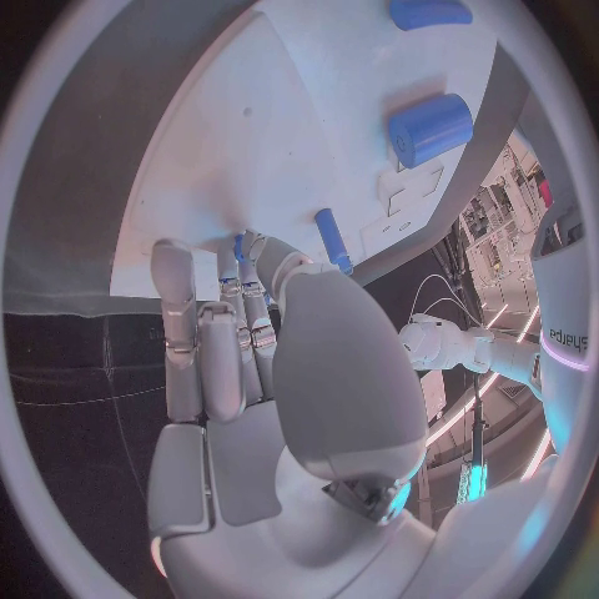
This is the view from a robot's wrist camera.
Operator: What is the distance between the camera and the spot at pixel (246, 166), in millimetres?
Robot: 90
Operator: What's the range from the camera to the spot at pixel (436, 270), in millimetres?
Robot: 602
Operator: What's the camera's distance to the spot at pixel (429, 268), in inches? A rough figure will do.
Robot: 24
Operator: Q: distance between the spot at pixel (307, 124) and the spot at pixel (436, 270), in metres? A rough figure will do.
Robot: 0.83
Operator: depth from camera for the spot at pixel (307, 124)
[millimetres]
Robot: 77
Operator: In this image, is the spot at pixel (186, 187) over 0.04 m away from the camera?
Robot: yes
